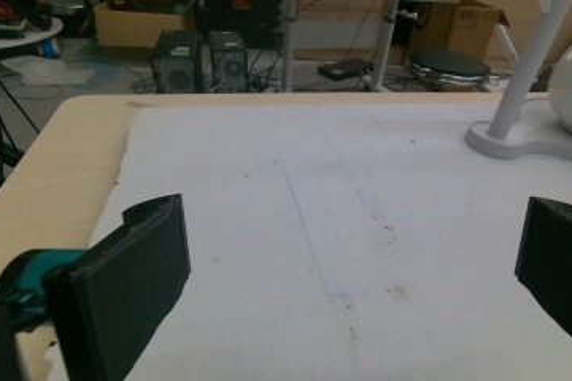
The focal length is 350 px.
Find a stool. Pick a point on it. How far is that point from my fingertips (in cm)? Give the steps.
Where the fingertips would meet: pixel (347, 213), depth ≈ 11.4 cm
Stool: pixel (440, 67), depth ≈ 124.8 cm
Ahead = object depth − fingertip depth = 124.8 − 11.4 = 113.4 cm
Right of the fingertips ≈ 43.6 cm
Down from the fingertips ≈ -45.4 cm
Total distance = √(ahead² + right² + down²) = √(113.4² + 43.6² + (-45.4)²) = 129.7 cm
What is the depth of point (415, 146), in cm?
35.8
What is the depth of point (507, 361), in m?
0.182
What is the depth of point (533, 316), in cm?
20.6
